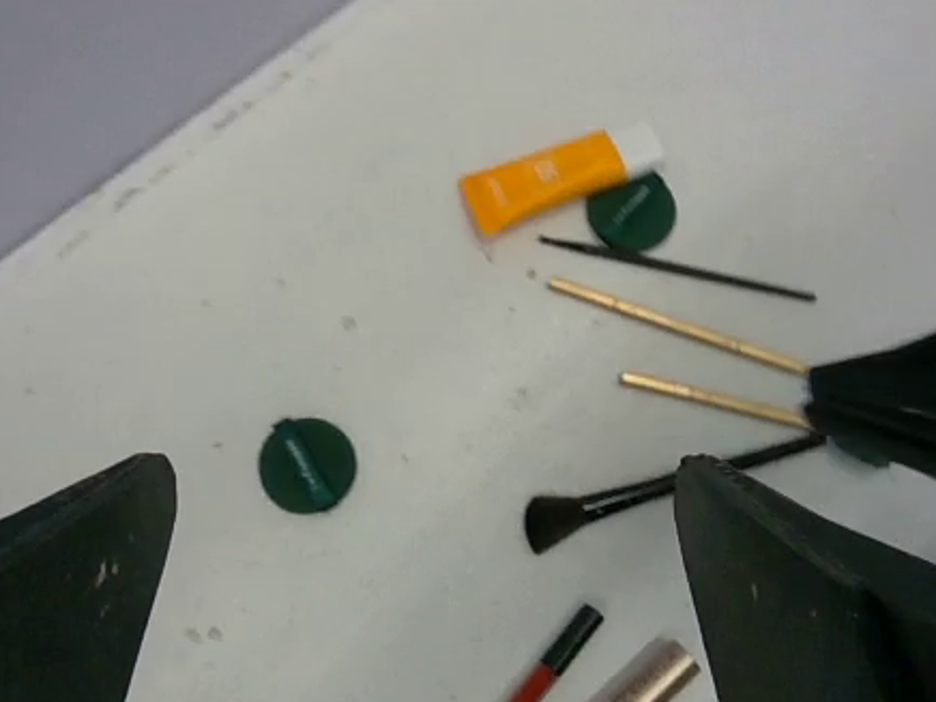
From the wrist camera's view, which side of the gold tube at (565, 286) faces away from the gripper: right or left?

right

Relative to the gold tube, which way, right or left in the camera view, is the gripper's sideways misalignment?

left

